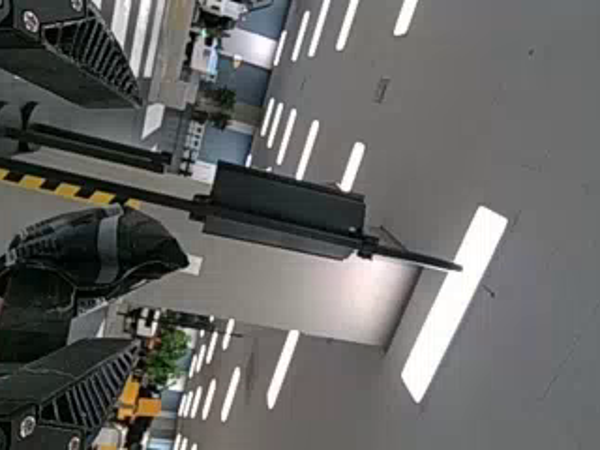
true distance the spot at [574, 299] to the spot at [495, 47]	1.66 m
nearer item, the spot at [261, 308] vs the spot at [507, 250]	The spot at [507, 250]
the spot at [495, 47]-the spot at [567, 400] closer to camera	The spot at [567, 400]
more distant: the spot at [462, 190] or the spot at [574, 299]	The spot at [462, 190]
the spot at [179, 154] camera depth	10.71 m
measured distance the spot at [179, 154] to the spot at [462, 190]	9.34 m
